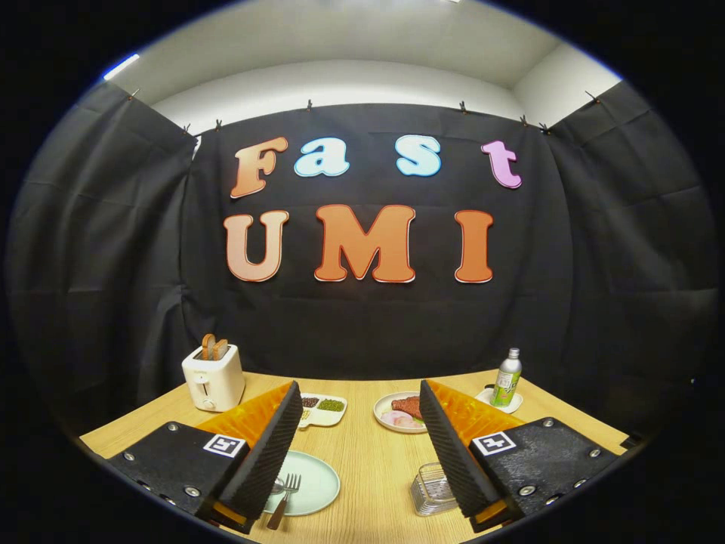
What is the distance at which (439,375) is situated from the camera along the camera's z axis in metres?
0.855

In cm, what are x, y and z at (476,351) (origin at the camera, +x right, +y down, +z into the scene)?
(45.0, 35.4, 85.2)

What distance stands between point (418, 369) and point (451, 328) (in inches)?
8.64

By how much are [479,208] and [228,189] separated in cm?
107.0

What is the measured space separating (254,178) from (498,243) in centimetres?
105.6

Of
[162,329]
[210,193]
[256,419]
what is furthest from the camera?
[210,193]

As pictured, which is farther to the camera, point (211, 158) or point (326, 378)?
point (211, 158)

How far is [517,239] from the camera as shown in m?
0.860

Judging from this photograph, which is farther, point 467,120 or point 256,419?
point 467,120

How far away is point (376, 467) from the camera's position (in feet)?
1.068

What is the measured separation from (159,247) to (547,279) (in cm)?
175.5

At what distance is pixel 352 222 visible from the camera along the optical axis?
0.893 meters

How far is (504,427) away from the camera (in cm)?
6.9

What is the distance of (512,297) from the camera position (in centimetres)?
85.3

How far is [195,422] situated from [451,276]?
0.975m

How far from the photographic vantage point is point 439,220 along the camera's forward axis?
878mm

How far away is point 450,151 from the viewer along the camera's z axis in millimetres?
888

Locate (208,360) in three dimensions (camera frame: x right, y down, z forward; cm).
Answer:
(-41.9, 26.8, 53.5)

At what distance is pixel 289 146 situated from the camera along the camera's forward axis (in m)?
0.930

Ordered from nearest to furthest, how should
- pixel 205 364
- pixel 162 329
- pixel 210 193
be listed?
1. pixel 205 364
2. pixel 162 329
3. pixel 210 193

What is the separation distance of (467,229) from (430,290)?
307 millimetres

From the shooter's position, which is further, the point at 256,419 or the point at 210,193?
the point at 210,193

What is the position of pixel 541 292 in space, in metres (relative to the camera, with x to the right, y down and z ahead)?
(0.758, 0.091, 0.846)
